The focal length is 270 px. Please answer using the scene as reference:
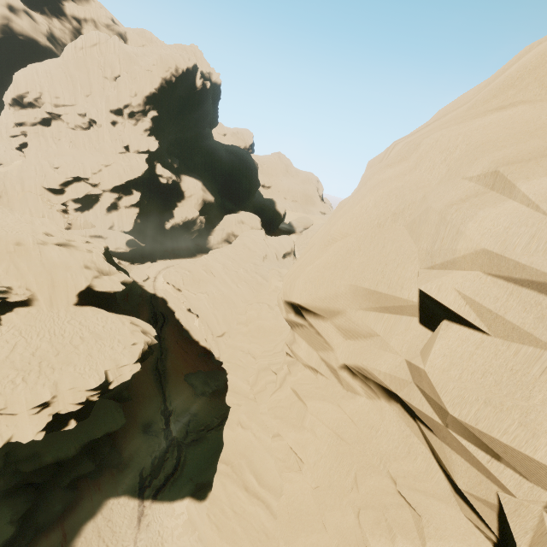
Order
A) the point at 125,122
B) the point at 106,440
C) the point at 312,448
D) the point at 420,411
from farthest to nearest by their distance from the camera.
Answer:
the point at 125,122 > the point at 106,440 > the point at 312,448 > the point at 420,411

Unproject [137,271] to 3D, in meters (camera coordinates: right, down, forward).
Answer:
(-28.19, -0.44, 56.56)

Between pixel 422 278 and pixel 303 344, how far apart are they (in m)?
5.37

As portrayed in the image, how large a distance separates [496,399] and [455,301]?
118cm

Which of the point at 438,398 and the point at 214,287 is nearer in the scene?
the point at 438,398

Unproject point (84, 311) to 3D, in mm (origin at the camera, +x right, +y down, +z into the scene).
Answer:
(-15477, 3109, 22359)

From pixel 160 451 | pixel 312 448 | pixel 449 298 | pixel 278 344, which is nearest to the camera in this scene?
pixel 449 298

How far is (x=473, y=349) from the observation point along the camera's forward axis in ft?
11.2

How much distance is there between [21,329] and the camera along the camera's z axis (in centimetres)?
1953

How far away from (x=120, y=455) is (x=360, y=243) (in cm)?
3609

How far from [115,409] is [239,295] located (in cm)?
2263

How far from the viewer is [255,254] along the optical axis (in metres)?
53.7

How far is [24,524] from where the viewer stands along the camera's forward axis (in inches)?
827

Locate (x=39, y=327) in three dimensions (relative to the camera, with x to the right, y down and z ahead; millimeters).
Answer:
(-16960, 3938, 19844)

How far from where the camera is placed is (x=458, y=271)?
12.0 ft

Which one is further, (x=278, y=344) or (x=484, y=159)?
(x=278, y=344)

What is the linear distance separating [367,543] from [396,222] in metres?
6.01

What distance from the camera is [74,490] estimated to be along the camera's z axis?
2467 cm

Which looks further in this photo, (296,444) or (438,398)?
(296,444)

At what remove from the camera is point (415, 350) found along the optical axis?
4.56 m

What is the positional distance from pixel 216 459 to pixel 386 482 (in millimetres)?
32250

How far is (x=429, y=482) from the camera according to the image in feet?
15.9

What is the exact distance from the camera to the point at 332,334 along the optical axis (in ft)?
21.7
